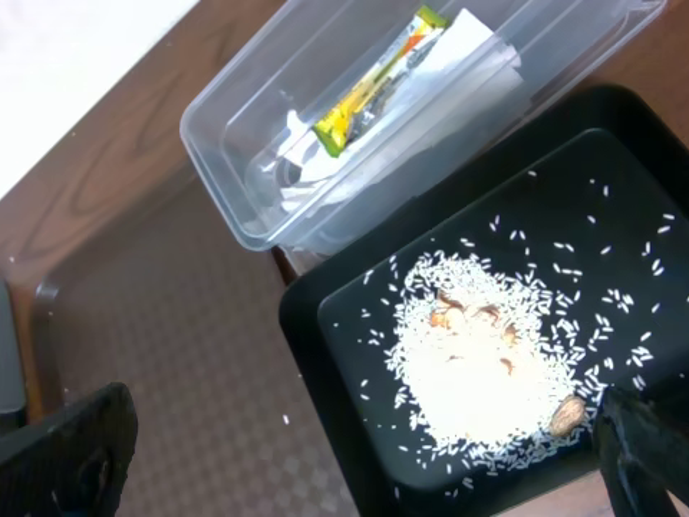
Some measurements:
gripper-frame in-plane gripper move to the black tray seen at (600, 141) = 15.9 cm right, 1.3 cm up
TCP approach distance the black tray seen at (600, 141) = 24.1 cm
